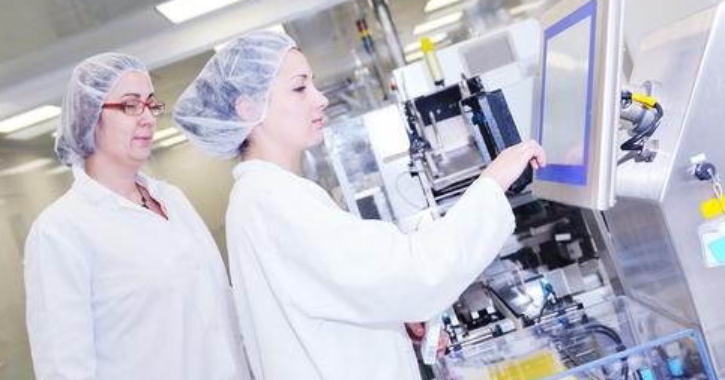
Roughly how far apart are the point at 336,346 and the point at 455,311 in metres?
1.14

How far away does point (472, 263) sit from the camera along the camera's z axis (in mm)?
1011

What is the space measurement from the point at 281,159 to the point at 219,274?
1.90 ft

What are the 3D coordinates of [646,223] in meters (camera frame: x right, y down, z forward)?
(0.51, 0.06, 1.26)

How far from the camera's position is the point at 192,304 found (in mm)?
1575

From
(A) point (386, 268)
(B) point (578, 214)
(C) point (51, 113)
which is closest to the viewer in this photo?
(A) point (386, 268)

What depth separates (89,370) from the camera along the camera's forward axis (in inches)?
54.3

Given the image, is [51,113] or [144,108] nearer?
[144,108]

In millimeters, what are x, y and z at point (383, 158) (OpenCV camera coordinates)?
(92, -138, 3075)

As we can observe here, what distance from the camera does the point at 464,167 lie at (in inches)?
80.3

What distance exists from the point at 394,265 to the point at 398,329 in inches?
9.8

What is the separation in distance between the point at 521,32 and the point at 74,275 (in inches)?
75.2

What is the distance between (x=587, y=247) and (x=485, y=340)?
637 millimetres

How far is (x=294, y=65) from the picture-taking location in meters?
1.24

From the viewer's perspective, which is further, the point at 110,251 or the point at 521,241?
the point at 521,241

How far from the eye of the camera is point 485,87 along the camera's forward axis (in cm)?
191

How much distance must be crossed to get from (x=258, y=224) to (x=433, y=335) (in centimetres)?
38

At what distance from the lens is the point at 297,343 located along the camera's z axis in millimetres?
1128

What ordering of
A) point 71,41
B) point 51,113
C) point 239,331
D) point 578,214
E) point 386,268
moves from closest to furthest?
point 386,268, point 239,331, point 578,214, point 71,41, point 51,113

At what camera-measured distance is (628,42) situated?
3.11m

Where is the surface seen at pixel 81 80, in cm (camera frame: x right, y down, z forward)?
(-64, -25, 159)

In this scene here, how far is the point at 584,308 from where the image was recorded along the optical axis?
1.48 metres

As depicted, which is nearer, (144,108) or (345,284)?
(345,284)
